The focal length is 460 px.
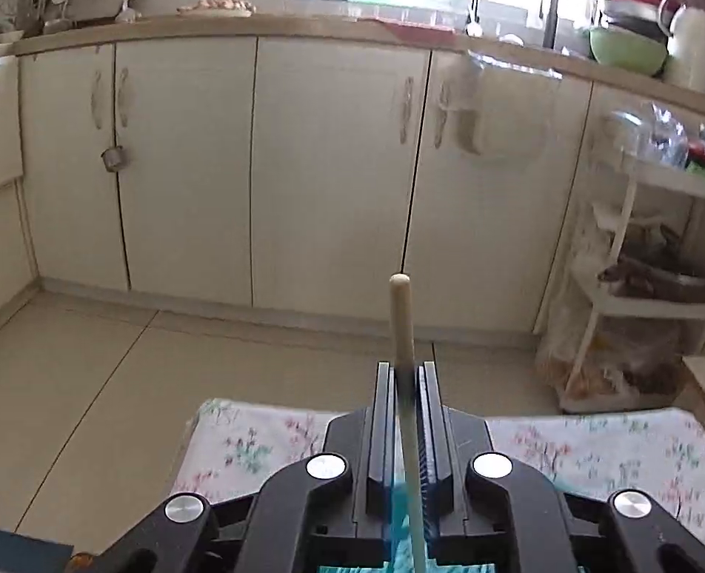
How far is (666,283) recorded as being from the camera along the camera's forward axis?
2.488ft

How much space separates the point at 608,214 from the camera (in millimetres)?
803

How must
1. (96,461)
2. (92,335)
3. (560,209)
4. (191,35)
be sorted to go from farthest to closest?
(92,335)
(560,209)
(191,35)
(96,461)

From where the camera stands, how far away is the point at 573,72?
81.4cm

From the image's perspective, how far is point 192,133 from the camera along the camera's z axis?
955 millimetres

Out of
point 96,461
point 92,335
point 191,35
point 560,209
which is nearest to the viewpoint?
point 96,461

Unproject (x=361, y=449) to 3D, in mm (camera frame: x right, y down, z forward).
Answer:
(1, 34, 90)

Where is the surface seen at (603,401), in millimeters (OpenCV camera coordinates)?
(565, 272, 902)

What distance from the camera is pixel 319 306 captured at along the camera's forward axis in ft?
3.802

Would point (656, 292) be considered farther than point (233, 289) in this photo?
No

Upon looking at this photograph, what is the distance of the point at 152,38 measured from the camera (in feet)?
2.790

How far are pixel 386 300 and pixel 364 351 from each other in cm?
14.8

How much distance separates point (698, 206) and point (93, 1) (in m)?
1.900

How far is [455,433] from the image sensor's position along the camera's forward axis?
3.63 inches

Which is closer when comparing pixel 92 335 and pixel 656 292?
pixel 656 292

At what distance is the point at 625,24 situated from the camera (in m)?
0.947

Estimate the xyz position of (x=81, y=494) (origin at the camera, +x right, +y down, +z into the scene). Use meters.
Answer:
(-0.525, 0.398, 0.691)

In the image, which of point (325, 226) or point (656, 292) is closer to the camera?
point (656, 292)

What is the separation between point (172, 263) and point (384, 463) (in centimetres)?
115.2

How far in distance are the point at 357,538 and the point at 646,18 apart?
1331mm

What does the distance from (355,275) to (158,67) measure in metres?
0.684

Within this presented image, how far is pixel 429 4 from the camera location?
1.261m

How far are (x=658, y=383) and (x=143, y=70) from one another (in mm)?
1419
